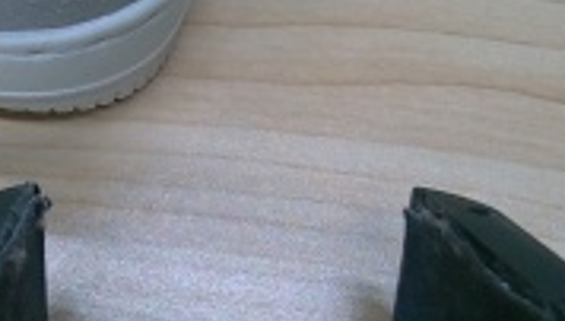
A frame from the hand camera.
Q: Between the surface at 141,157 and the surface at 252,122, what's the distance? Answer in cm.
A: About 2.2 cm.
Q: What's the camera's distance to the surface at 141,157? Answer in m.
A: About 0.120 m.
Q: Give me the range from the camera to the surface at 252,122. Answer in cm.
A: About 12.8 cm.
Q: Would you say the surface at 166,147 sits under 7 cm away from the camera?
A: No.
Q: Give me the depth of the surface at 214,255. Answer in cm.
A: About 11.2 cm.
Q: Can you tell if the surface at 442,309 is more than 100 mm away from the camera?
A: No.
